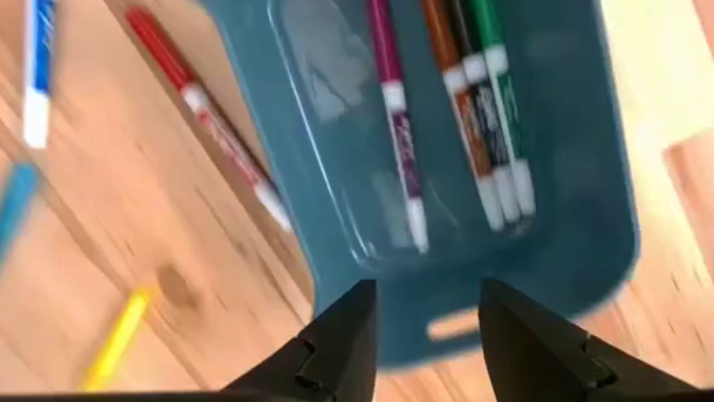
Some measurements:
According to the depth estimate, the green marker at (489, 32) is 9 inches from the camera.
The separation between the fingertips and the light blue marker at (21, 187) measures 10 inches.
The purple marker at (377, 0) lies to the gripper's left.
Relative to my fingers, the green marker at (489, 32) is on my right.
